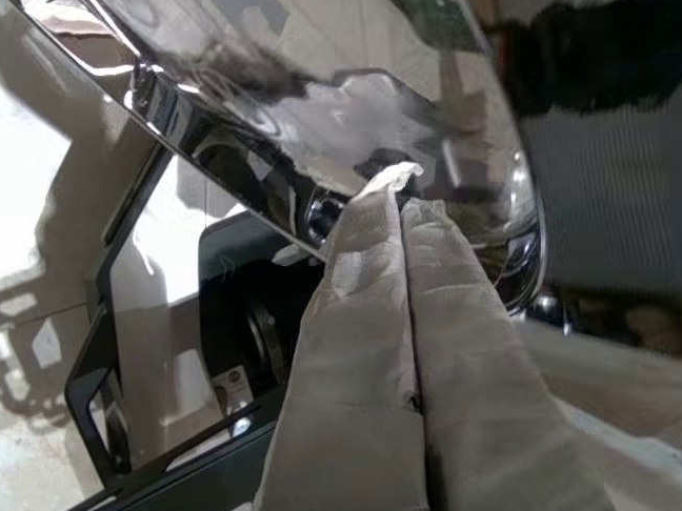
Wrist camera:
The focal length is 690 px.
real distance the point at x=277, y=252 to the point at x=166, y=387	184 millimetres
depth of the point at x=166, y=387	719 millimetres
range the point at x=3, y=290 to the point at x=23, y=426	185 millimetres
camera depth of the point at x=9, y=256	843 millimetres
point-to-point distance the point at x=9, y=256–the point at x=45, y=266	44 millimetres
